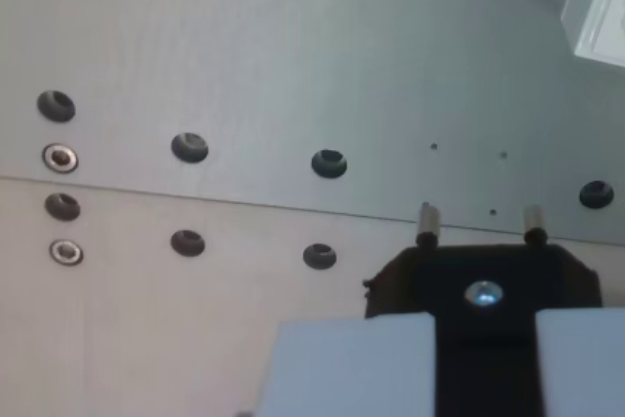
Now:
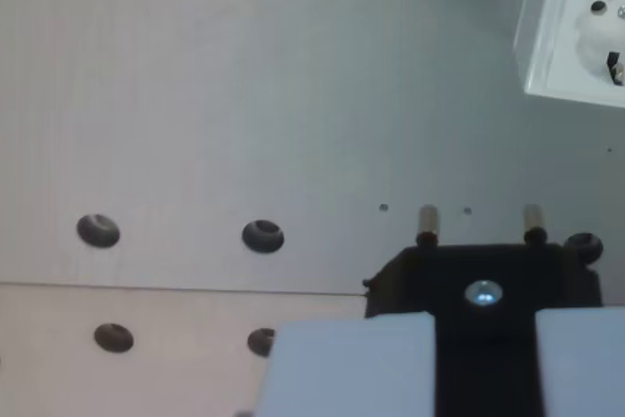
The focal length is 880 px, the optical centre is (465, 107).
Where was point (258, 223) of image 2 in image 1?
[324, 153]
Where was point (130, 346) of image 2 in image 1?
[201, 251]
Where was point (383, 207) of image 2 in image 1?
[433, 146]
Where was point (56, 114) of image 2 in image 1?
[169, 45]
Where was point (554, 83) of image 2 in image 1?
[599, 49]
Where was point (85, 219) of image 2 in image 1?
[179, 137]
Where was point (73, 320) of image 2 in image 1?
[156, 224]
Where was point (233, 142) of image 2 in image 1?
[316, 80]
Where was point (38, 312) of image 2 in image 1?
[125, 216]
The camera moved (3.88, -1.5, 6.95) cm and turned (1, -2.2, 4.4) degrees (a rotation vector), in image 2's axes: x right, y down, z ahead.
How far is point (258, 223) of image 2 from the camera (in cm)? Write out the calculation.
In image 1: (324, 153)
Lens distortion: small
Without the rotation = (324, 153) rotated by (-1, 2.2, -4.4) degrees = (363, 177)
Disparity in x = 363 - 258 = 105 px
Pixels from centre = 363 - 465 = -102 px
Depth = (focal length * move right - pixels from centre * move ahead) / disparity = (880 * 3.88 - (-102) * 6.95) / 105 = (3414.4 - (-708.9)) / 105 = 4123.3 / 105 = 39.3 cm
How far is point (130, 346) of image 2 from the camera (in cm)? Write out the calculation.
In image 1: (201, 251)
Lens distortion: small
Without the rotation = (201, 251) rotated by (-1, 2.2, -4.4) degrees = (249, 284)
Disparity in x = 249 - 130 = 119 px
Pixels from centre = 249 - 465 = -216 px
Depth = (focal length * move right - pixels from centre * move ahead) / disparity = (880 * 3.88 - (-216) * 6.95) / 119 = (3414.4 - (-1501.2)) / 119 = 4915.6 / 119 = 41.3 cm
